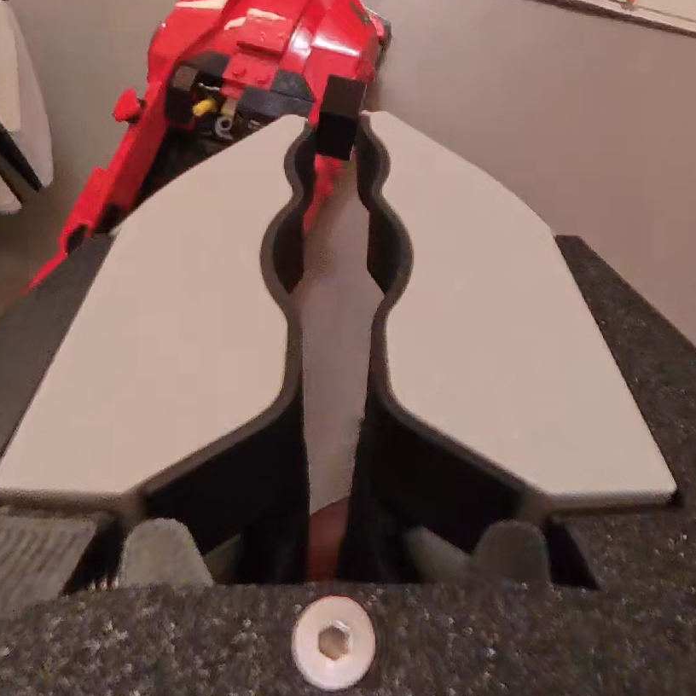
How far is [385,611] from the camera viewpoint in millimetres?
59

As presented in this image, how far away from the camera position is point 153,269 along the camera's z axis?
3.50 inches

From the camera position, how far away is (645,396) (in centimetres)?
7.7

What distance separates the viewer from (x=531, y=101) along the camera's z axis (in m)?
0.212

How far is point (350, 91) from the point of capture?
5.09 inches

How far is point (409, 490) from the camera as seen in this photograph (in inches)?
3.15
